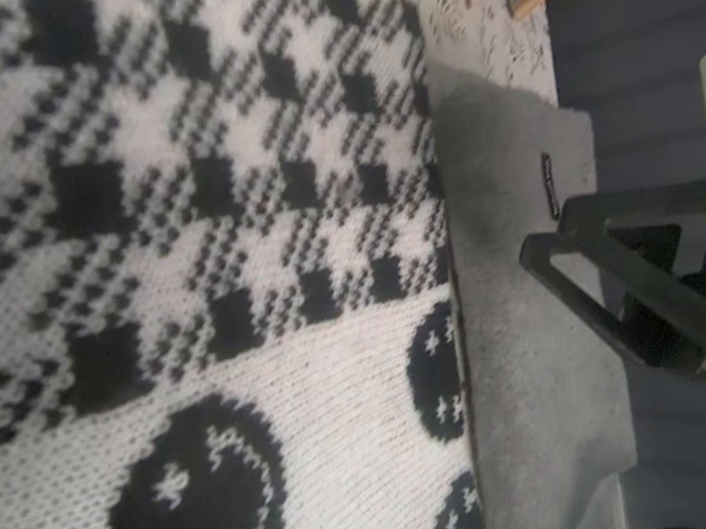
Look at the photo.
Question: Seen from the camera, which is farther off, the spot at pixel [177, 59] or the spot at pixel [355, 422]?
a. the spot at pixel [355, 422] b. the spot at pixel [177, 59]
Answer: a.

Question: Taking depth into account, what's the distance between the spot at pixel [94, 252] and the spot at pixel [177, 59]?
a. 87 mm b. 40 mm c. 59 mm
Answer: c.

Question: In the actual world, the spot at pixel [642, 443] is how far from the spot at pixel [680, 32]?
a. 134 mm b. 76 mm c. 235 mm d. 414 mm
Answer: d.

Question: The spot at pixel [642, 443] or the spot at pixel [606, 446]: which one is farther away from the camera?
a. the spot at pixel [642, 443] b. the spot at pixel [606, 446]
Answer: a.

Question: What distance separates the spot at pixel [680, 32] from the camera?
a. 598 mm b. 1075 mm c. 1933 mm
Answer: a.

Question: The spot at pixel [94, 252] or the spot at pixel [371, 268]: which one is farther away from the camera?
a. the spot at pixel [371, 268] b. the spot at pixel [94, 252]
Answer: a.

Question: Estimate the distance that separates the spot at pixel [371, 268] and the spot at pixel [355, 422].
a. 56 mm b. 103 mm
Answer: a.

